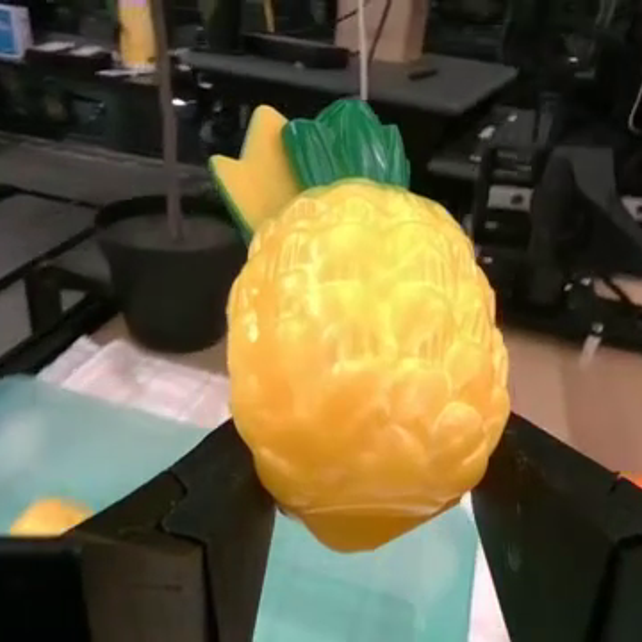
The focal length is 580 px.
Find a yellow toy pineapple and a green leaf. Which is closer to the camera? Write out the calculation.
Yellow toy pineapple: pixel (366, 355), depth ≈ 7.1 cm
Green leaf: pixel (343, 145), depth ≈ 9.4 cm
Depths: 7.1 < 9.4
Closer: yellow toy pineapple
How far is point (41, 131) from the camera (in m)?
3.504
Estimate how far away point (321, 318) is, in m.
0.072
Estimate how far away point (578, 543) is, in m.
0.064
